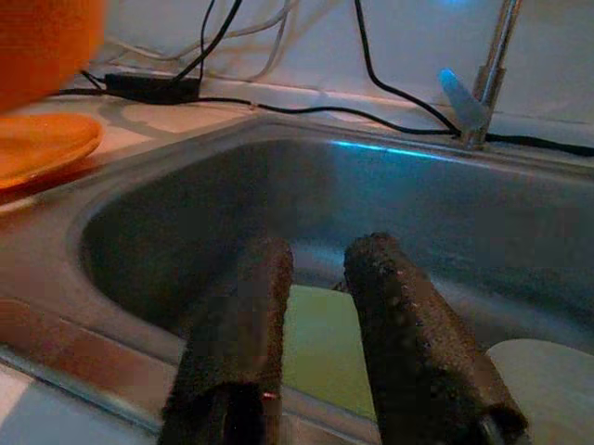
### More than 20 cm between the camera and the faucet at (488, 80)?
yes

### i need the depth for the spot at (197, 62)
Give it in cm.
50.0 cm

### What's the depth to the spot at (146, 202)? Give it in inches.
11.0 in

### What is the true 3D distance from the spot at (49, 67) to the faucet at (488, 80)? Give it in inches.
16.1 in

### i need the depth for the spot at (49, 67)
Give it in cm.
13.6 cm

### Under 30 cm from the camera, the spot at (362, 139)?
no

